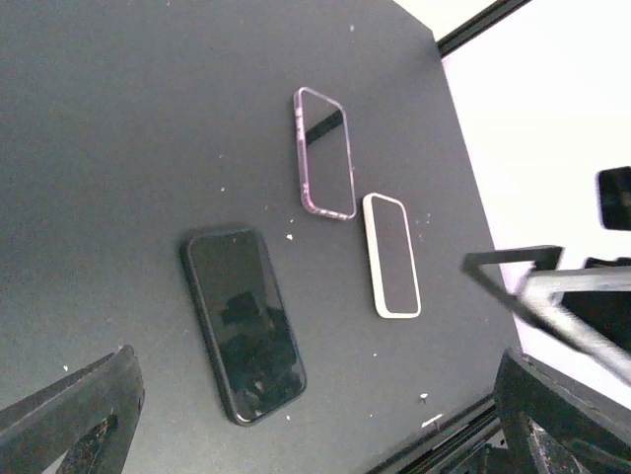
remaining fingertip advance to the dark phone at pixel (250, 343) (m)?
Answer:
0.173 m
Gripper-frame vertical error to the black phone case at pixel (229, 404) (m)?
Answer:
0.161 m down
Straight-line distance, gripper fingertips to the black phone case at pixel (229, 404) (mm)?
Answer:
219 mm
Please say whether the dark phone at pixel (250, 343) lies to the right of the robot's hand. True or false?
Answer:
false
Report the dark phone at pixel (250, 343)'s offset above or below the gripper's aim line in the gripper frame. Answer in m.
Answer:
0.139 m down
